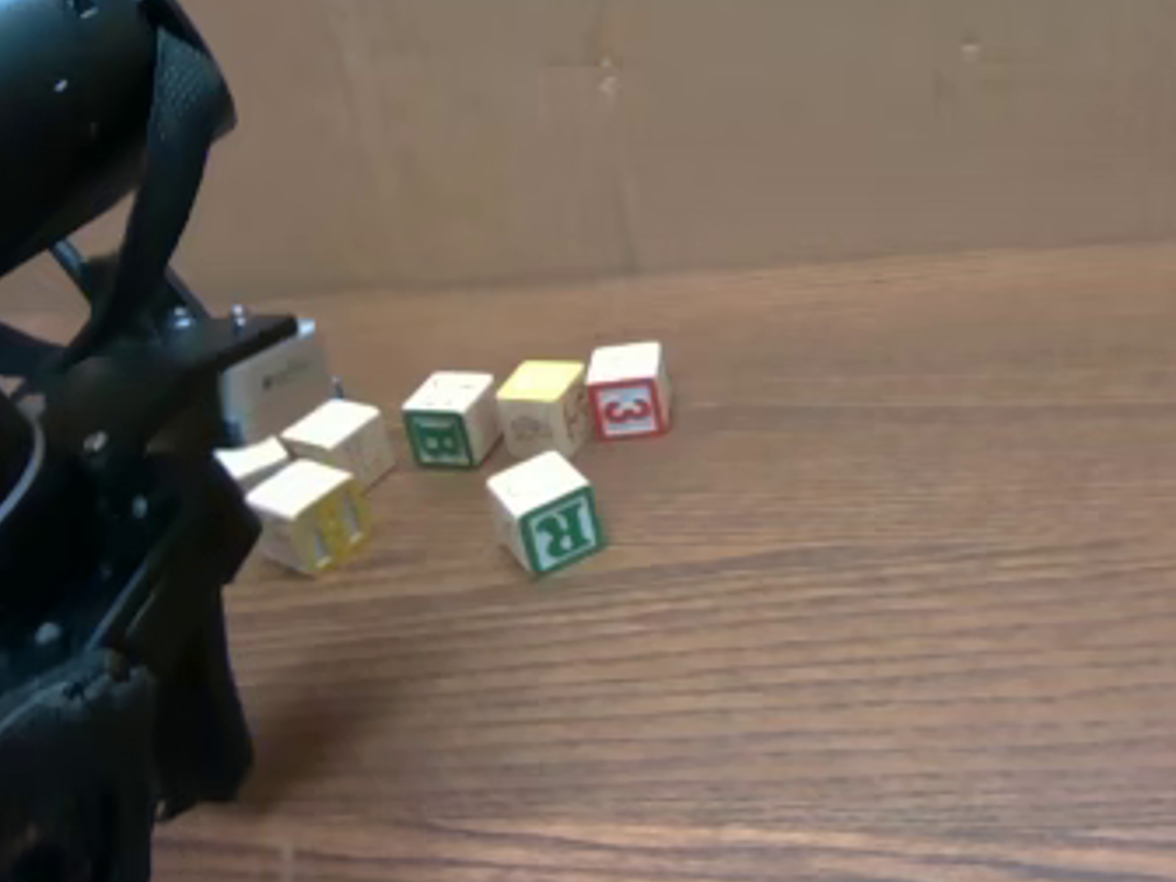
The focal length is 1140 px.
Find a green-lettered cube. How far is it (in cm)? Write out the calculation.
Location: (547, 516)
Endpoints: (528, 458), (565, 564)
Size in pixels = √((565 − 528)² + (564 − 458)²) = 112 px
True size ≈ 4.1 cm
Depth = focal length × true size ÷ size in pixels = 1140 × 4.1 ÷ 112 = 41.7 cm
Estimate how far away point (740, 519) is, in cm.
42.7
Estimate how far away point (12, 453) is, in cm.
23.8
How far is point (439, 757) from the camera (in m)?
0.338
